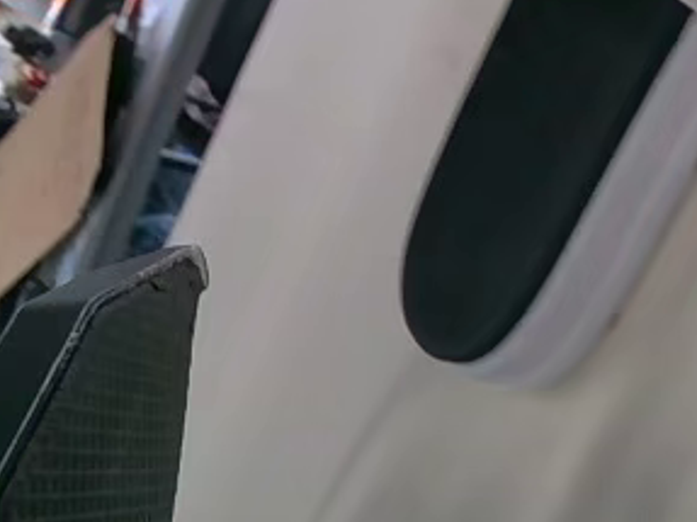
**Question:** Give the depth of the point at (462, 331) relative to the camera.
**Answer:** 25.5 centimetres

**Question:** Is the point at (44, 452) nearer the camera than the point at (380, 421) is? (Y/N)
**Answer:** Y

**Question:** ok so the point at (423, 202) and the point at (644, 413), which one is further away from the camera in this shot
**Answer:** the point at (423, 202)

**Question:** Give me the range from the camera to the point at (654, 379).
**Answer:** 21.3 centimetres

